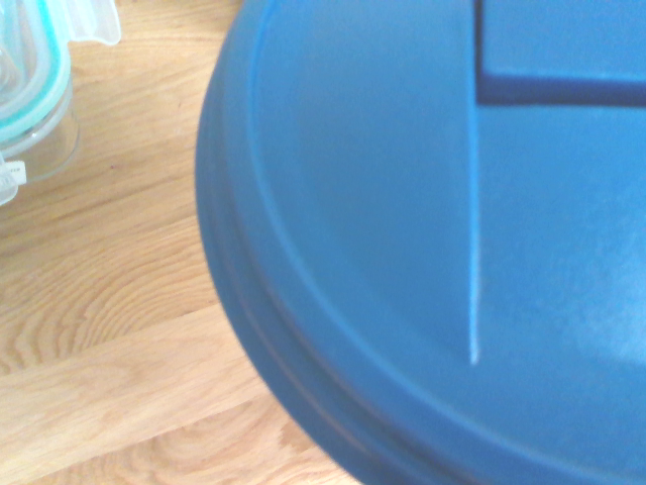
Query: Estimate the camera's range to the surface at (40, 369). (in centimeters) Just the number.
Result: 32.3
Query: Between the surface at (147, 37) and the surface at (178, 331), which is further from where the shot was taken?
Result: surface at (147, 37)
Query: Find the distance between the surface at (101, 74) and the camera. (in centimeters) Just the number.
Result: 38.5
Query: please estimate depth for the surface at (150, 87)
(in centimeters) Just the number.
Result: 38.3
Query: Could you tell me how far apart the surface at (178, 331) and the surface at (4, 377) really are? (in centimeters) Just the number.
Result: 9.0
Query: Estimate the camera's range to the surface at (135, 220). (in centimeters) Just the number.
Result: 35.3
